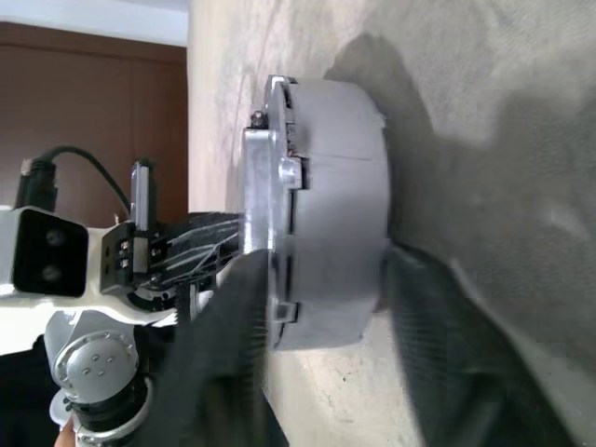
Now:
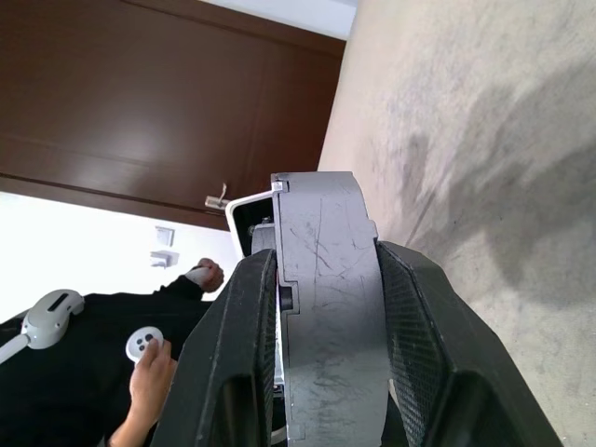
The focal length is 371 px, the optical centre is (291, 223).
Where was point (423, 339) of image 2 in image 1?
on the gripper
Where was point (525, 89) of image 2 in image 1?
[267, 78]
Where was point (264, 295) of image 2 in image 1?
on the gripper
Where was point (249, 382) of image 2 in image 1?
on the gripper
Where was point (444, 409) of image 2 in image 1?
on the gripper
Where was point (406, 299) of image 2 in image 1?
on the gripper
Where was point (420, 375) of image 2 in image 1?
on the gripper
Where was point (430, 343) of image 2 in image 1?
on the gripper
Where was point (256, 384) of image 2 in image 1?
on the gripper
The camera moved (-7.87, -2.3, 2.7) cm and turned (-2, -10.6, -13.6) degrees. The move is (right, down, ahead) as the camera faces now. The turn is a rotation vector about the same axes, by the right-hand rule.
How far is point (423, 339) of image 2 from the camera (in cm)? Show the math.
In image 1: it moves with the camera, so can't triangulate
Depth ~ 6.7 cm
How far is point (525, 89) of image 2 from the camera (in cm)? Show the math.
In image 1: (267, 78)
Lens distortion: small
With the camera's turn undone = (267, 78) rotated by (2, 10.6, 13.6) degrees = (373, 67)
Parallax in x = 373 - 525 = -152 px
Pixels from centre = 373 - 291 = 82 px
Depth = (focal length * move right - pixels from centre * move ahead) / parallax = (371 * (-7.87) - 82 * 2.7) / (-152) = (-2919.77 - 221.4) / (-152) = -3141.17 / (-152) = 20.7 cm
